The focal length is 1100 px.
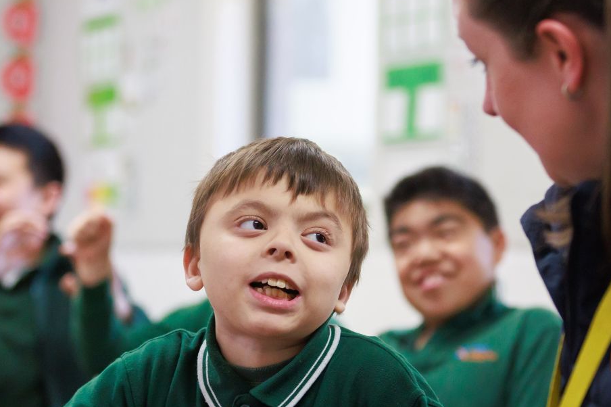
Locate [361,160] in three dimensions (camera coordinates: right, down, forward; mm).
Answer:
(214, -164, 4225)

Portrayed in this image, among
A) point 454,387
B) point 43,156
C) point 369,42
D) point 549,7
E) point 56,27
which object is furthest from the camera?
point 56,27

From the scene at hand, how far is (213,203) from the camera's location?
4.01 ft

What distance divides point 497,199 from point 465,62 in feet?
1.46

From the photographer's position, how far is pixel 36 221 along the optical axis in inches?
101

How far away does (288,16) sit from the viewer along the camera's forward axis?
15.7 ft

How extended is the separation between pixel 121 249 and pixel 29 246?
258 cm

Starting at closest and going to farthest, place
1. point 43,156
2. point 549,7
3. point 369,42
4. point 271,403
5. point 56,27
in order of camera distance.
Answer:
point 549,7 → point 271,403 → point 43,156 → point 369,42 → point 56,27

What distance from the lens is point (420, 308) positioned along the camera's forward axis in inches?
97.7

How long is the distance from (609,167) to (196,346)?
22.2 inches

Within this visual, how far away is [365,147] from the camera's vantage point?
4230 mm

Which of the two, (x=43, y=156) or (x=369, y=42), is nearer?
(x=43, y=156)

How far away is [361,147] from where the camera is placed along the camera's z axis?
426 cm

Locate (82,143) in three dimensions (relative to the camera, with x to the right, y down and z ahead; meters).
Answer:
(-1.11, -0.30, 5.50)

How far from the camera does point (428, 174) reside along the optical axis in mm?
2522

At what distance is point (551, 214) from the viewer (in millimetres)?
1024

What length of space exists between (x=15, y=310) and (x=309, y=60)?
7.49 ft

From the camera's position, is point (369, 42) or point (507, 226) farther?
point (369, 42)

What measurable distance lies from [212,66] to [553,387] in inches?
153

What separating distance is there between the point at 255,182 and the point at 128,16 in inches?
164

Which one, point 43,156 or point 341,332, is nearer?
point 341,332

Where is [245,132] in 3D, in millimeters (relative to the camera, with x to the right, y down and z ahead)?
(-267, -312, 4897)

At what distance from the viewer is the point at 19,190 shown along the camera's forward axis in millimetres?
2891
